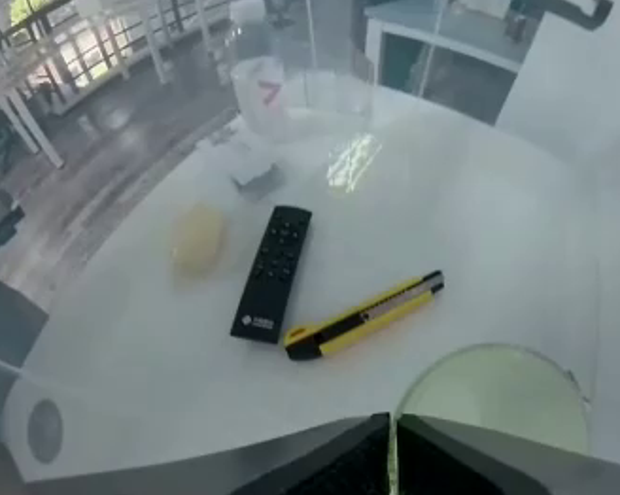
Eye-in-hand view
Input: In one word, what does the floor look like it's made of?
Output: Wood
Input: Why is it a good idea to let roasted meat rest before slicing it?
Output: Resting helps the meat hold on to its juices when it is cut.
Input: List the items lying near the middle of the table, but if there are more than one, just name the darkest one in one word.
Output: Remote
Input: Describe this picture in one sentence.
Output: A gripper's view of a white table with a few objects lying on it, in a room with a wood-look floor.
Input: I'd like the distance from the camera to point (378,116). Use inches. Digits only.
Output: 17.6
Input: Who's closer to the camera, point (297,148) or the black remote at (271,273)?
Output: black remote at (271,273)
